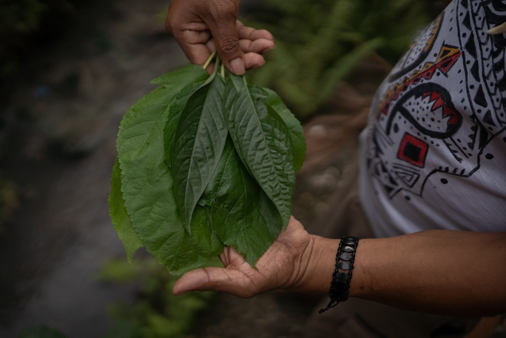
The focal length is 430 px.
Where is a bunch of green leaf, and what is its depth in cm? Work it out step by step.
Pixel: (205, 168)
Edges: (130, 256), (262, 89)
Apparent size = √((262 − 130)² + (256 − 89)²) = 213 px
Actual size ≈ 20.4 cm
Distance from the camera = focal length × actual size / apparent size = 430 × 20.4 / 213 = 41.2 cm
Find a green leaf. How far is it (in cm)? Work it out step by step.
Pixel: (160, 183)
Edges: (149, 93), (175, 272)
Apparent size = √((175 − 149)² + (272 − 93)²) = 181 px
Actual size ≈ 17.3 cm
Distance from the camera = focal length × actual size / apparent size = 430 × 17.3 / 181 = 41.1 cm
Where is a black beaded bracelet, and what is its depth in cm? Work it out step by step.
Pixel: (339, 272)
Edges: (333, 307), (351, 236)
Apparent size = √((351 − 333)² + (307 − 236)²) = 73 px
Actual size ≈ 7.1 cm
Distance from the camera = focal length × actual size / apparent size = 430 × 7.1 / 73 = 41.8 cm
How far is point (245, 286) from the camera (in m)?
0.40
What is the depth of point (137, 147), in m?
0.41
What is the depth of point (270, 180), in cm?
40.0
